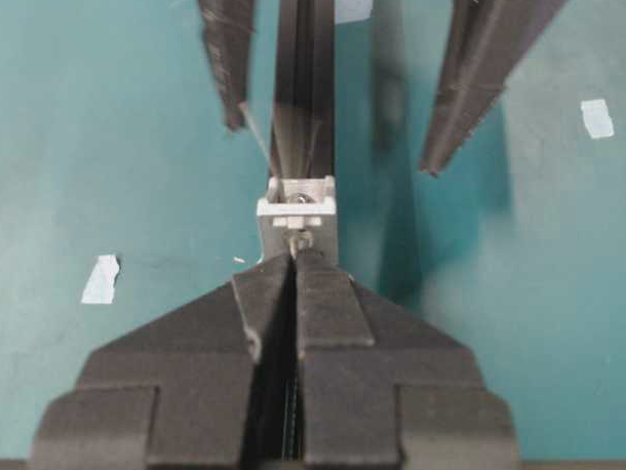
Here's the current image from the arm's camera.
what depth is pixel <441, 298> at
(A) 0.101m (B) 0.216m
(B) 0.216m

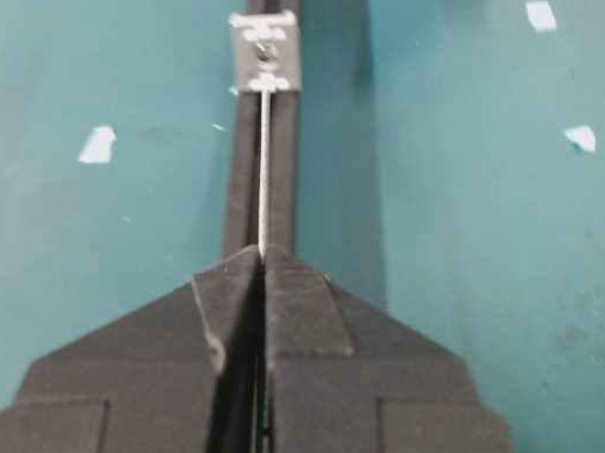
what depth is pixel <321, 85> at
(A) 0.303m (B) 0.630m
(A) 0.303m

